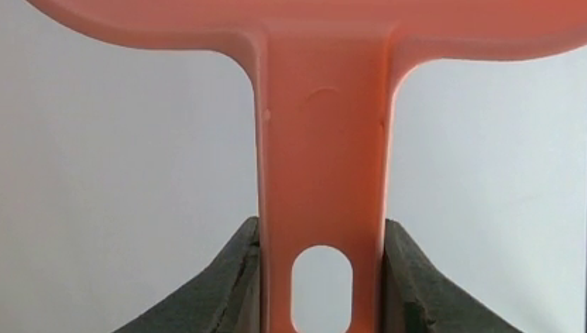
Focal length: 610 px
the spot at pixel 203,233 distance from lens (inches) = 29.2
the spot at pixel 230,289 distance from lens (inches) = 3.8
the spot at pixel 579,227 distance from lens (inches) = 34.7
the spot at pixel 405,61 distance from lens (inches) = 4.4
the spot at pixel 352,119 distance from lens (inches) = 4.5
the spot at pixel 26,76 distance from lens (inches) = 24.9
